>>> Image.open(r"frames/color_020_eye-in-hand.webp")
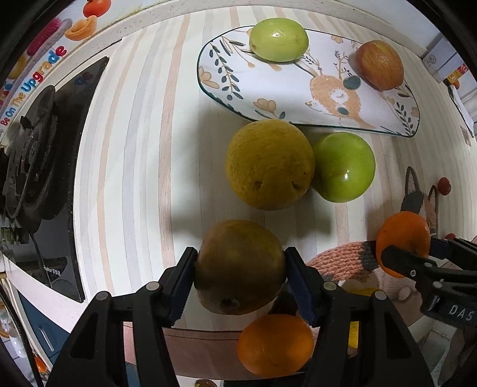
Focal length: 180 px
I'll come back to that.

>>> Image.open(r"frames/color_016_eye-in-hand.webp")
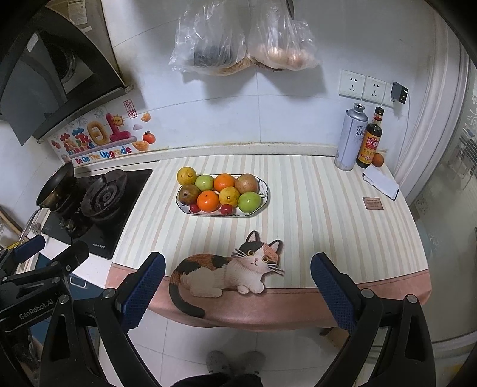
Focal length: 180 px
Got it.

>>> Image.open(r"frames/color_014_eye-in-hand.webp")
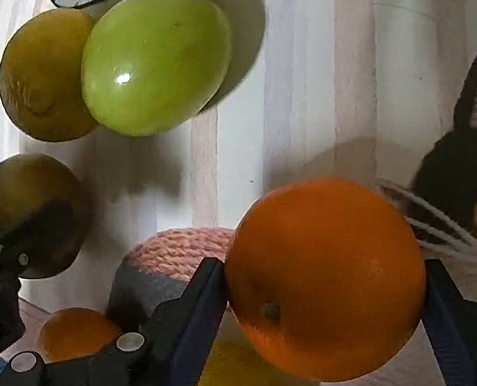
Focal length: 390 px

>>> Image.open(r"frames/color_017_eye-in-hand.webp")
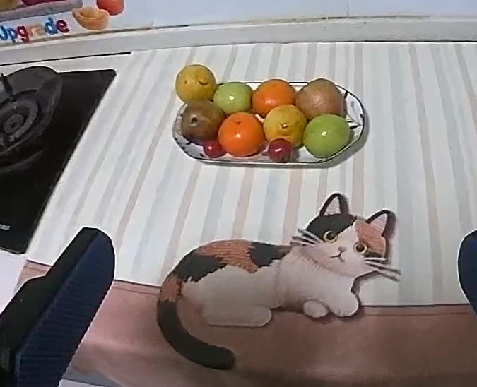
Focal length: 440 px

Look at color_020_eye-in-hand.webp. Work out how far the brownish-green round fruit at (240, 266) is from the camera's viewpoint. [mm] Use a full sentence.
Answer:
Measured from the camera, the brownish-green round fruit at (240, 266) is 92mm away.
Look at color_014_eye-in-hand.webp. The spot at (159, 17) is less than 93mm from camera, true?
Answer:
No.
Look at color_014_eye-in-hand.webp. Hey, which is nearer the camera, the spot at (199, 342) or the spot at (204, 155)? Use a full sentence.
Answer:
Of the spot at (199, 342) and the spot at (204, 155), the camera is closer to the spot at (199, 342).
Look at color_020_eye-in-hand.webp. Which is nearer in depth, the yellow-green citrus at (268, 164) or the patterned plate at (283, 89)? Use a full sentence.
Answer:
Weighing the yellow-green citrus at (268, 164) against the patterned plate at (283, 89) for camera distance, the nearer is the yellow-green citrus.
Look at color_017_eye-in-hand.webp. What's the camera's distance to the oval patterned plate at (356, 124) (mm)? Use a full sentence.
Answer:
The estimated depth of the oval patterned plate at (356, 124) from the camera is 590mm.
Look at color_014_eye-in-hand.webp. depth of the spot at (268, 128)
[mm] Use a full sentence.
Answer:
In camera coordinates, the spot at (268, 128) has a depth of 150mm.
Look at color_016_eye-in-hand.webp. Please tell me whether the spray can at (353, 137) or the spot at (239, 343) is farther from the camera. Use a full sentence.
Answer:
Of the two, the spray can at (353, 137) and the spot at (239, 343), the farther is the spot at (239, 343).
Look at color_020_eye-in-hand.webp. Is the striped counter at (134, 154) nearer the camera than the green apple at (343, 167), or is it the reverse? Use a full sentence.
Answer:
Depth-wise, of the striped counter at (134, 154) and the green apple at (343, 167), the nearer is the green apple.
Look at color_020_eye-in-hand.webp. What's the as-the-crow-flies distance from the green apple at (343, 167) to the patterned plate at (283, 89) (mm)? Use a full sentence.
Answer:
The actual distance between the green apple at (343, 167) and the patterned plate at (283, 89) is close to 106mm.
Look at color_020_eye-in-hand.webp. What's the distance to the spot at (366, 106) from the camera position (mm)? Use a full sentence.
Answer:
The depth of the spot at (366, 106) is 150mm.
